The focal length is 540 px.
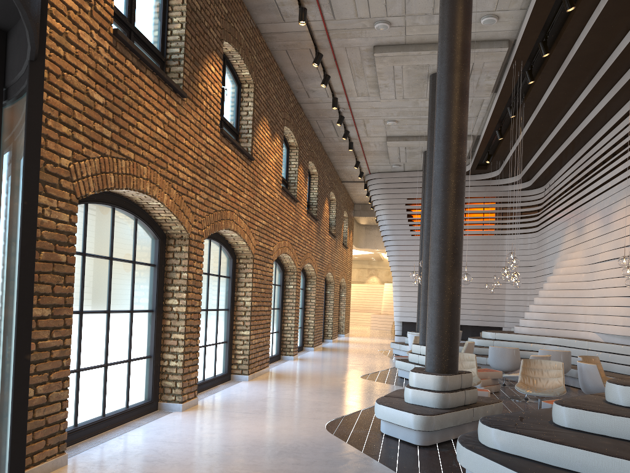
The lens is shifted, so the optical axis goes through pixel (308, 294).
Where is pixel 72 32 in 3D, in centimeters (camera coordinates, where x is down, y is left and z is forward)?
(-214, 192, 442)

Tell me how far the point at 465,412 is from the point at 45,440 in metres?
4.17

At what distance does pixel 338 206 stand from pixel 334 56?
33.3 feet

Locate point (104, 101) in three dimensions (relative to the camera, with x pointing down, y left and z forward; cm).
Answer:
(-174, 184, 490)

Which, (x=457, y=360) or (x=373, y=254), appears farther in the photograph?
(x=373, y=254)

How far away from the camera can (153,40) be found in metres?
6.34

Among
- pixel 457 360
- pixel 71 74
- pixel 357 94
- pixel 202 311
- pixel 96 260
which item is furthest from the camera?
pixel 357 94

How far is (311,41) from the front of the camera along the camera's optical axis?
9782 millimetres

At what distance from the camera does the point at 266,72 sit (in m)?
10.0

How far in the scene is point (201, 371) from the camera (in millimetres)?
8458

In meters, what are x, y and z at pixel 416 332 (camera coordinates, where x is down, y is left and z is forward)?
(1.07, -3.11, 15.71)

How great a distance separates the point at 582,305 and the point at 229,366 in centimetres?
777

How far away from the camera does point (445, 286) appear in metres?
6.12

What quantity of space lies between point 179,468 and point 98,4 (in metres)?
4.09

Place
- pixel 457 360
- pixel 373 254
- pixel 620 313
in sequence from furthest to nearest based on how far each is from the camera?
1. pixel 373 254
2. pixel 620 313
3. pixel 457 360

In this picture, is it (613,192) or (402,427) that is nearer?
(402,427)

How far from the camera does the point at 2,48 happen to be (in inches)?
106

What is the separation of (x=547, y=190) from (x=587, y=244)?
509 cm

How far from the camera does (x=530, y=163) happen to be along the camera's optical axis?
15422 millimetres

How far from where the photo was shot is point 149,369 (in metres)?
6.75

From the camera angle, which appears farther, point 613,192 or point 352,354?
point 352,354

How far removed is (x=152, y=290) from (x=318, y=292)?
1021 cm

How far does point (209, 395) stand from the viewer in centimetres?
813
